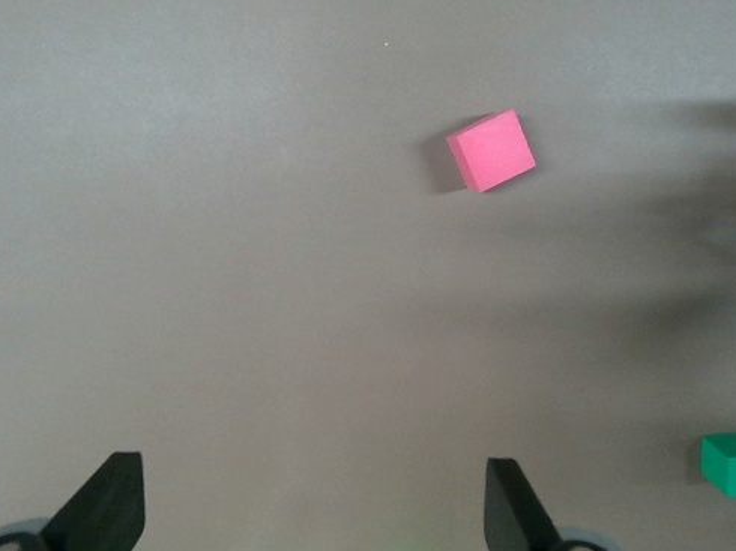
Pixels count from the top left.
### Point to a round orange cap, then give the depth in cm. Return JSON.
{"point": null, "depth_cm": null}

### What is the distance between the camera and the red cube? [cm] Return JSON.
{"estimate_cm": 56}

